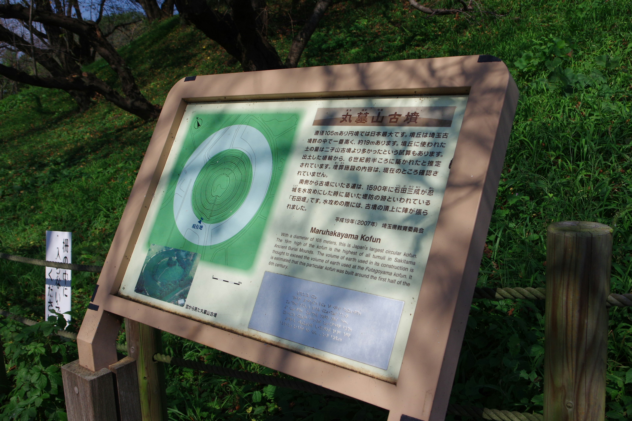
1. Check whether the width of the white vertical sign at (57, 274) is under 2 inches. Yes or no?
no
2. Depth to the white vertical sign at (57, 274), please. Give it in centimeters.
It's 269.3 centimeters away.
